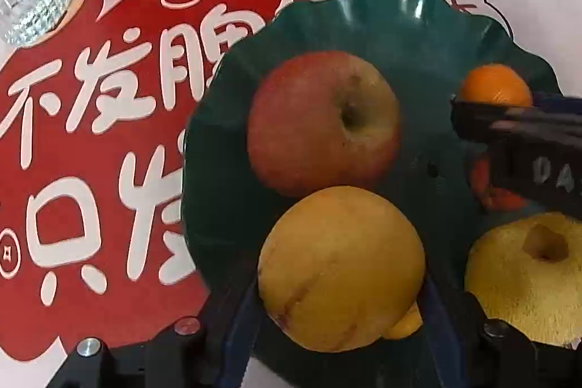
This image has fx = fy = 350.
- Which object lies further away from the lens, the green plate or the red apple seen at x=322, y=124?
- The green plate.
- Estimate the camera's range to the yellow apple seen at x=537, y=277.
- 112mm.
- Report the depth value at the yellow-brown pear.
- 85mm.
- the yellow-brown pear, width
- 48mm.
